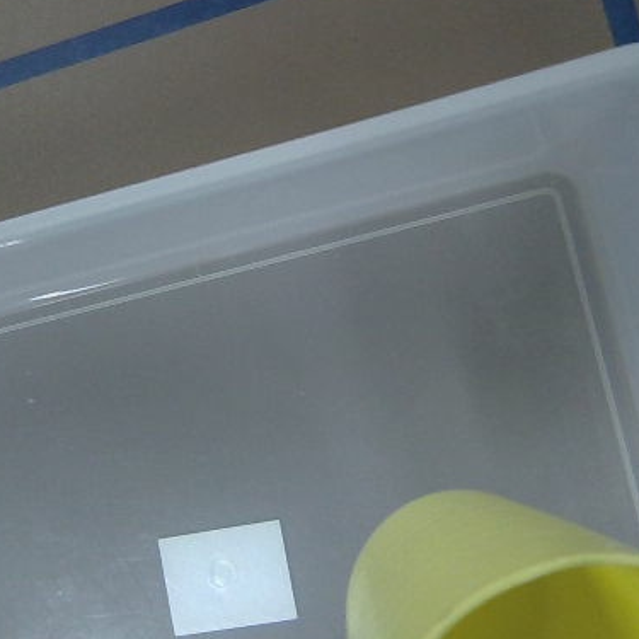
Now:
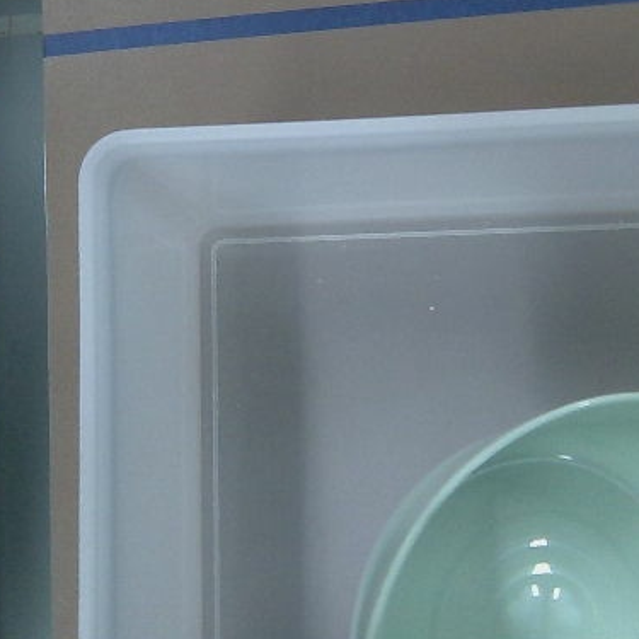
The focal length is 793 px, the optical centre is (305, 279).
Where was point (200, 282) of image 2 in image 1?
out of view
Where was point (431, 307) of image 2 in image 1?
[33, 405]
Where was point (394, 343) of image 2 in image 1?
[3, 450]
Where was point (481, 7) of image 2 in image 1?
[26, 69]
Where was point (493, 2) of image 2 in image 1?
[37, 61]
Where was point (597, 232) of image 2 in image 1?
[182, 291]
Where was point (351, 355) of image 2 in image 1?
out of view
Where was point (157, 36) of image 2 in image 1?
out of view
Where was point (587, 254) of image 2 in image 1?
[176, 317]
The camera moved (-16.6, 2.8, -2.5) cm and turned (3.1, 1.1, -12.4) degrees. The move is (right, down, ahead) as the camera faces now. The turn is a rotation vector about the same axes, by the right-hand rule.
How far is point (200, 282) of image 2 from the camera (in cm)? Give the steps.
In image 1: out of view, so can't triangulate
Estimated depth ≈ 32.5 cm
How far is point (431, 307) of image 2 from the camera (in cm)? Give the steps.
In image 1: (33, 405)
Lens distortion: small
With the camera's turn undone = (33, 405) rotated by (-3.1, -1.1, 12.4) degrees = (-12, 386)
Parallax in x = -12 - 431 = -443 px
Pixels from centre = -12 - 305 = -317 px
Depth = (focal length * move right - pixels from centre * move ahead) / parallax = (793 * (-16.6) - (-317) * (-2.5)) / (-443) = (-13163.8 - 792.5) / (-443) = -13956.3 / (-443) = 31.5 cm
